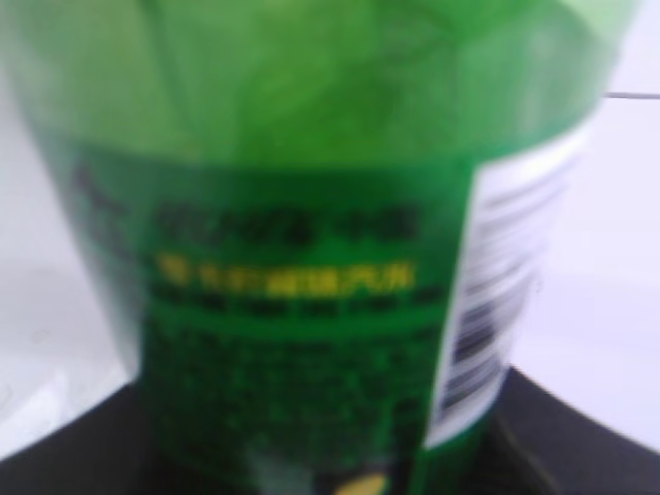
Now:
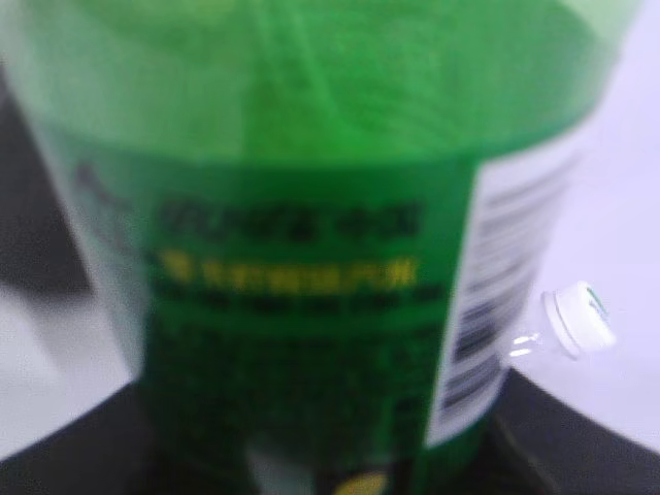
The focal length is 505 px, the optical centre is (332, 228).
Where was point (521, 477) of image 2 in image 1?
on the gripper
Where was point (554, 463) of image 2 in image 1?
on the gripper
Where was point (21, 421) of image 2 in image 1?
[44, 365]
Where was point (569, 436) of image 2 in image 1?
on the gripper
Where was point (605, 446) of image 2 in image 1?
on the gripper
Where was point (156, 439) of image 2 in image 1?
on the gripper
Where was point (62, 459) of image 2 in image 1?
on the gripper
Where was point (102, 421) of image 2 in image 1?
on the gripper
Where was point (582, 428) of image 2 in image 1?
on the gripper
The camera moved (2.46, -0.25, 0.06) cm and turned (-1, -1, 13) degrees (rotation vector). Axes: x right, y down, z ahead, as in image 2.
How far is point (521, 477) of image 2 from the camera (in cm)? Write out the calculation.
In image 1: it moves with the camera, so can't triangulate
Estimated depth: about 5.7 cm
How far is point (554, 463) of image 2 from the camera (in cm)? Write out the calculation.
In image 1: it moves with the camera, so can't triangulate
Estimated depth: about 6.0 cm
